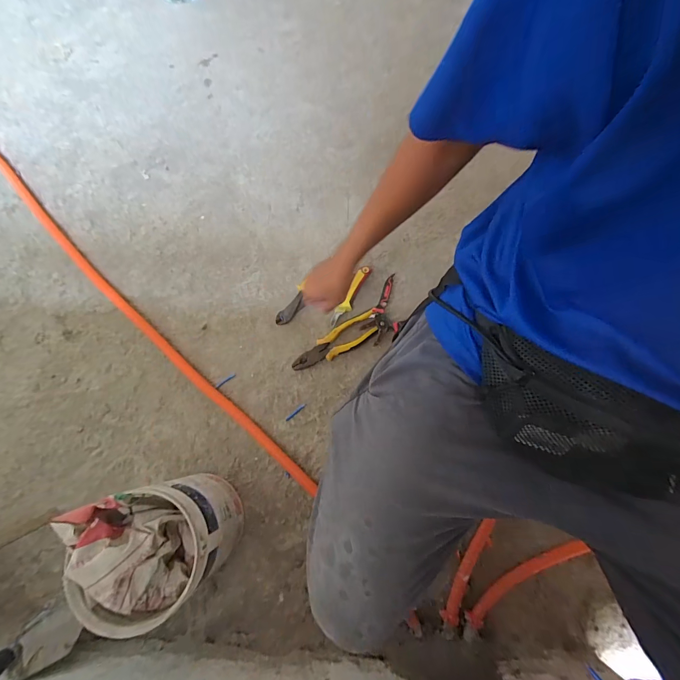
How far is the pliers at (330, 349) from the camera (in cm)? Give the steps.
Opposite edges: (292, 368), (373, 317)
Actual span parallel to the image plane ≈ 20.5 cm
Span in the image = √((373 - 292)² + (368 - 317)²) = 96 px
Focal length ≈ 330 px
Distance = focal length × actual span / span in the image = 330 × 20.5 / 96 = 70.5 cm
